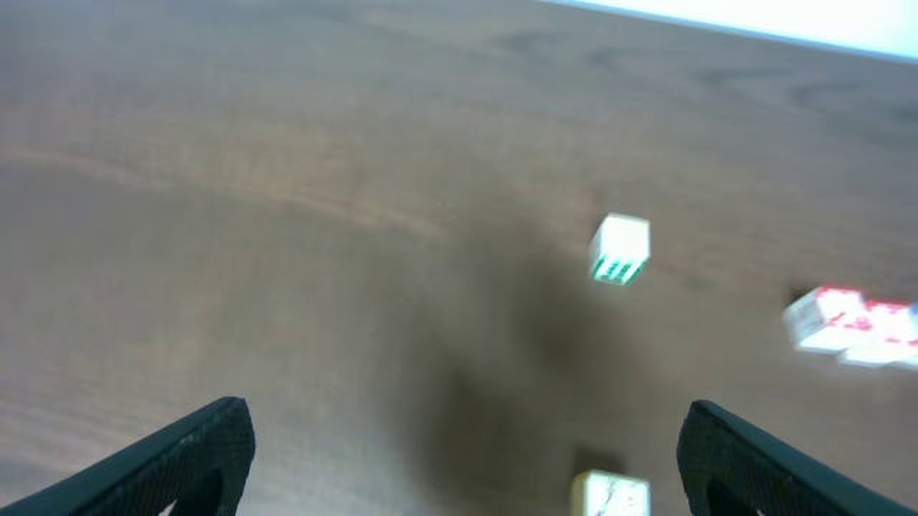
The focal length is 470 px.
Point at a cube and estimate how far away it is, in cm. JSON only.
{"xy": [620, 248], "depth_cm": 30.9}
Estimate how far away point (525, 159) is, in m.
0.385
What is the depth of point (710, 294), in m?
0.331
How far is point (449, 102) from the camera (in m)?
0.415
